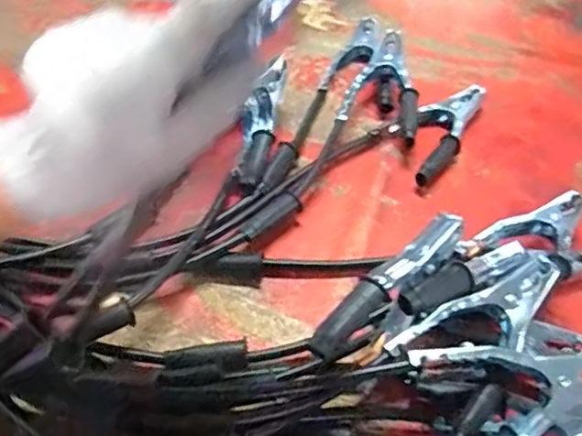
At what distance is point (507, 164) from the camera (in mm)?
580

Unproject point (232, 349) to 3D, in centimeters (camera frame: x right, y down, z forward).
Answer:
(-4.2, 9.5, 42.2)

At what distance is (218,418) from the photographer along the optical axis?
1.226ft

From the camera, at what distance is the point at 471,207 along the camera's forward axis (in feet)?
1.789

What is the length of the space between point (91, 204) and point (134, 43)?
8.1 centimetres

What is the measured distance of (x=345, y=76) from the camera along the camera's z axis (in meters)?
0.662

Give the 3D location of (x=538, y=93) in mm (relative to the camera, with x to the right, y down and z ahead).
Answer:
(277, -139, 652)

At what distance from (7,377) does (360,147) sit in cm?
37.2

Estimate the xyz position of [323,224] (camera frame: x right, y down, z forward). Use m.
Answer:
(0.030, 0.006, 0.527)

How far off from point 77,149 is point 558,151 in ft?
1.630

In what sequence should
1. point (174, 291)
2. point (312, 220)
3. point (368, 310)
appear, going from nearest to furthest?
point (368, 310) → point (174, 291) → point (312, 220)

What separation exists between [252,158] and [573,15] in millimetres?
499

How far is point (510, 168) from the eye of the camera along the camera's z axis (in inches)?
22.68

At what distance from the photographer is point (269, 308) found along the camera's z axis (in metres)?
0.473

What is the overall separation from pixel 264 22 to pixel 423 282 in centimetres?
21.7

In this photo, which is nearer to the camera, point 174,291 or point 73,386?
point 73,386

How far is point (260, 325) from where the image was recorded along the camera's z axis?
0.465 metres

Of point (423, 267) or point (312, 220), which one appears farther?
point (312, 220)

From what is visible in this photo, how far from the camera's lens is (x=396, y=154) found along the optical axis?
0.583 meters

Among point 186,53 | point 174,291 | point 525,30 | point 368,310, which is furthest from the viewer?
point 525,30

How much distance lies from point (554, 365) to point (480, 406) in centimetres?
5.3

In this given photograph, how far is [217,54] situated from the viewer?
0.259m

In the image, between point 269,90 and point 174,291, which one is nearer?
point 174,291
